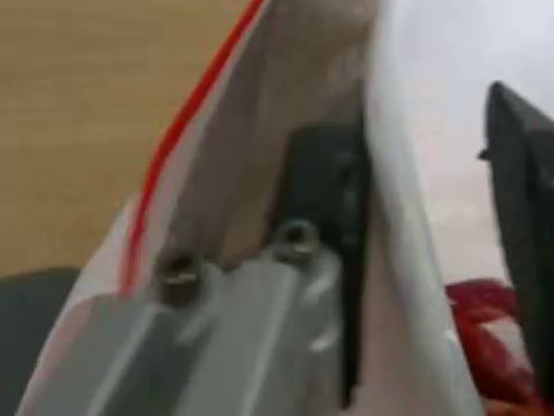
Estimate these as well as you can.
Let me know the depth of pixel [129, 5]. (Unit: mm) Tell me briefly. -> Estimated at 567 millimeters.
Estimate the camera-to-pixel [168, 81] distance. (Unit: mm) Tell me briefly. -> Pixel [168, 81] sits about 531 millimeters away.
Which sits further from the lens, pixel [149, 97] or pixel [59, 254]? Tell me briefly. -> pixel [149, 97]
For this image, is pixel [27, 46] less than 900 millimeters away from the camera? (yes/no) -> Yes
